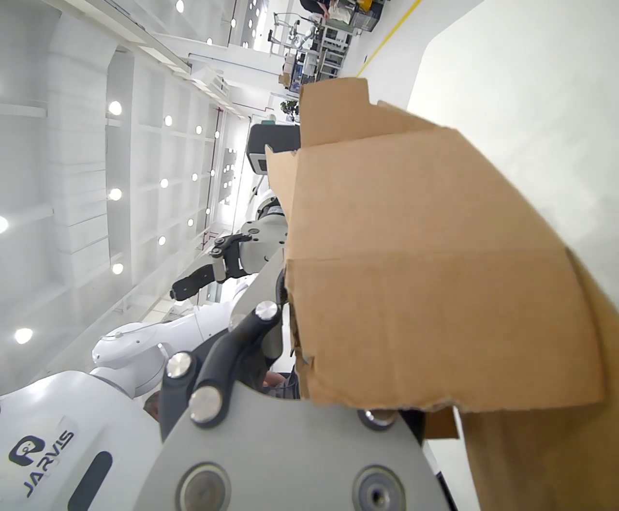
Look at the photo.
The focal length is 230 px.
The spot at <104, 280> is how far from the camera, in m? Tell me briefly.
Roughly 4.4 meters.
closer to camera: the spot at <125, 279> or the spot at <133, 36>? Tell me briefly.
The spot at <133, 36> is closer.
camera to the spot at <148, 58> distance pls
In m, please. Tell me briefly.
4.2 meters from the camera.
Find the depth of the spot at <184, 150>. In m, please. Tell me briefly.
I'd estimate 6.1 meters.
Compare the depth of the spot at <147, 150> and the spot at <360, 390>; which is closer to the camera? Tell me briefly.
The spot at <360, 390> is closest.
